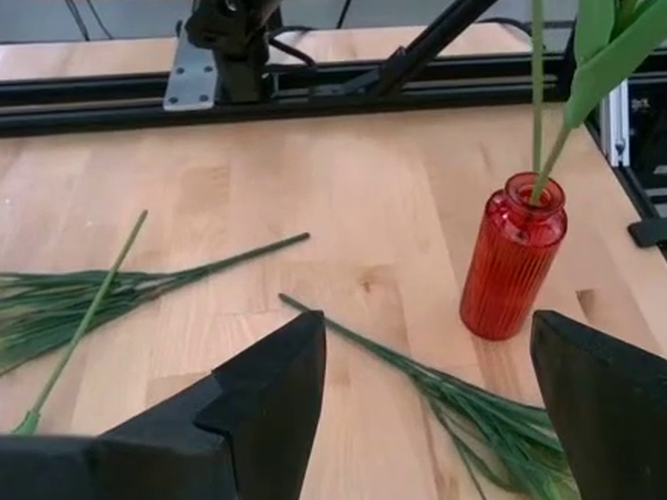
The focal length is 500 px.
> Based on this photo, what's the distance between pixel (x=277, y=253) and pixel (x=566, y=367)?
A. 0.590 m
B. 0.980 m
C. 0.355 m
C.
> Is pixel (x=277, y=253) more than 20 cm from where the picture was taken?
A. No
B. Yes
B.
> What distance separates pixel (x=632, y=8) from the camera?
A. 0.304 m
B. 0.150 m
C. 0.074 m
B.
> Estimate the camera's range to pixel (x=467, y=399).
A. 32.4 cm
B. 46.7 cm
A.
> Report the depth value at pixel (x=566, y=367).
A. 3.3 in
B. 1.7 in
A.
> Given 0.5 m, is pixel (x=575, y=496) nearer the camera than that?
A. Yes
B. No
A.
